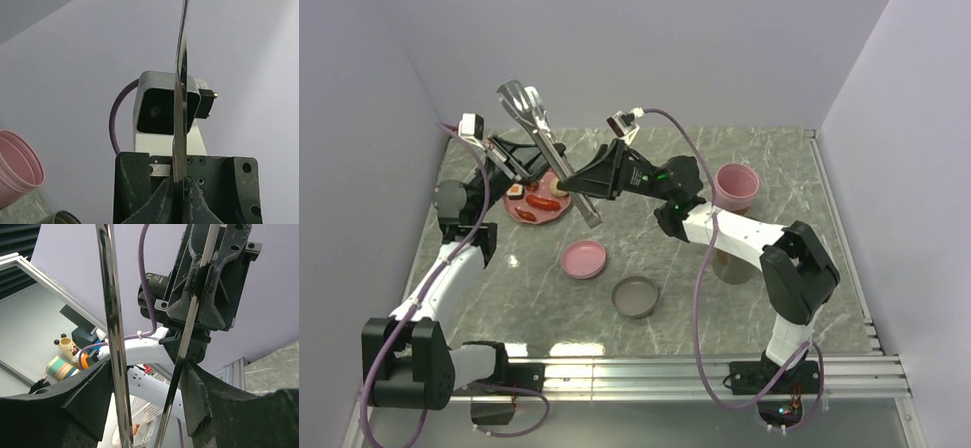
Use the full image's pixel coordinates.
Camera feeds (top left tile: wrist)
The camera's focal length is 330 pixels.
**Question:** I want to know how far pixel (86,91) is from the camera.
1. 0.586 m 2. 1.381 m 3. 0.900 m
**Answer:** 3.

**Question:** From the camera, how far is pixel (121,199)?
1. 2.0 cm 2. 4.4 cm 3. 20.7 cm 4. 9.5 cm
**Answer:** 3.

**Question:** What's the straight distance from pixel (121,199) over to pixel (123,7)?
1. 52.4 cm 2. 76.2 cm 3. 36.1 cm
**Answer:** 2.

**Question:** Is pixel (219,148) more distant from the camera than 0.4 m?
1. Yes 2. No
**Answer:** 1.

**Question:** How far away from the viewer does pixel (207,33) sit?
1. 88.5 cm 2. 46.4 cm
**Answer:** 1.

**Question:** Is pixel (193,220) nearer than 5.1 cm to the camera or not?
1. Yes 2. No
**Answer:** 2.

